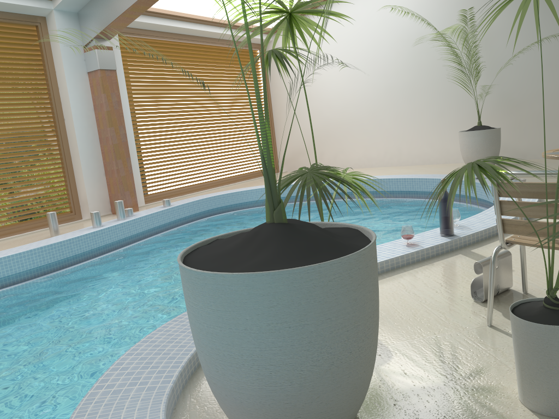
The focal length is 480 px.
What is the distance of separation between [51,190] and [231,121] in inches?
337

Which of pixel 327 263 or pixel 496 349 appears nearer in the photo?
pixel 327 263

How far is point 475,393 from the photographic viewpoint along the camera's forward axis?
1.75 meters

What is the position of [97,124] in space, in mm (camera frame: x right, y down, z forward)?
(-2795, -1311, 7431)

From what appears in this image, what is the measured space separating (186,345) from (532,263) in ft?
7.29

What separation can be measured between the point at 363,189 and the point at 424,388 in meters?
1.24

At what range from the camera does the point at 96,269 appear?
531 cm

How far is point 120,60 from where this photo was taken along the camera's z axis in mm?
7802

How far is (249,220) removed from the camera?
7247 mm

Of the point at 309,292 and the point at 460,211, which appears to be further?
the point at 460,211

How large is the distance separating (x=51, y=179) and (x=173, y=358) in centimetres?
616

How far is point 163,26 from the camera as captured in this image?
8585 millimetres

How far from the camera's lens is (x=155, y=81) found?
8961 millimetres

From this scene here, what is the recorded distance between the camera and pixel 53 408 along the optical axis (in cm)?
249

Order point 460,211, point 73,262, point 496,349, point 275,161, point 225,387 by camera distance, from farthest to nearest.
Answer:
point 275,161 → point 460,211 → point 73,262 → point 496,349 → point 225,387

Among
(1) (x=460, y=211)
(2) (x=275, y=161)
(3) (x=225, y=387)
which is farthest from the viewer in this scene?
(2) (x=275, y=161)

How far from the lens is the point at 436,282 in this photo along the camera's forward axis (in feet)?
9.63

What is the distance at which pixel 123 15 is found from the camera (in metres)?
6.70

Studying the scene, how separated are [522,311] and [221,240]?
1.09 m

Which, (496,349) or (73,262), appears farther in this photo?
(73,262)

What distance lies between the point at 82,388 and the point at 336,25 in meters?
9.24

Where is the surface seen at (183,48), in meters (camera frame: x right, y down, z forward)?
(-1.88, -3.16, 9.50)

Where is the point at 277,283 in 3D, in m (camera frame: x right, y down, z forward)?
(-0.01, 0.20, 1.31)
